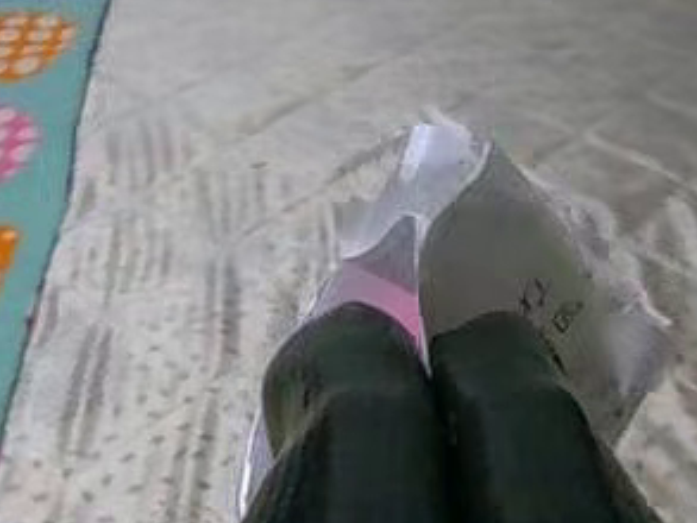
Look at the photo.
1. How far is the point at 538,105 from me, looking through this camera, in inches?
~31.5 inches.
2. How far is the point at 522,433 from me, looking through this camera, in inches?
~2.8 inches.
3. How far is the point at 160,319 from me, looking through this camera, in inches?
~23.9 inches.
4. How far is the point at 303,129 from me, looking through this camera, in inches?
~30.4 inches.
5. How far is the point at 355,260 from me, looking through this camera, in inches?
~4.2 inches.
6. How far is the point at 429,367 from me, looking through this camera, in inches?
~3.5 inches.
